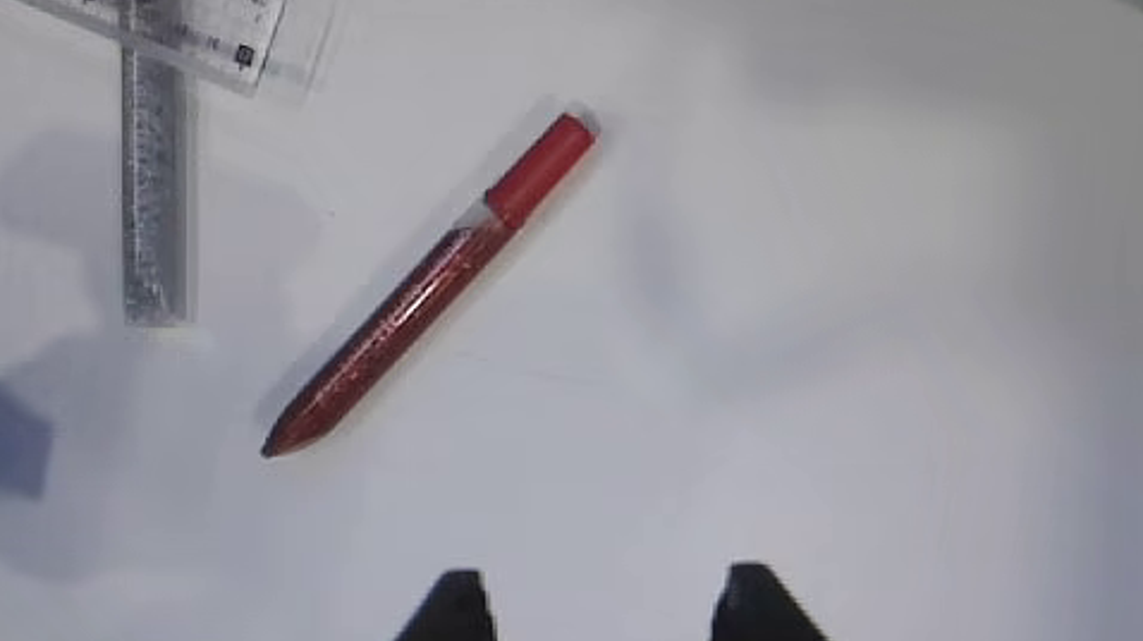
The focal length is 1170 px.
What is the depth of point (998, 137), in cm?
30.1
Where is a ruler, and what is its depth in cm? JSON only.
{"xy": [254, 27], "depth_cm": 33.6}
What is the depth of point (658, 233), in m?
0.321
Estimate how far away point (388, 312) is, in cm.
32.8
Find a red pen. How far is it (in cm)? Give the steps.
Pixel: (515, 197)
Edges: (274, 455), (584, 123)
Span in the image = √((584 - 274)² + (455 - 123)²) = 454 px
Actual span ≈ 13.0 cm
Distance from the camera = focal length · actual span / span in the image = 1170 · 13.0 / 454 = 33.5 cm
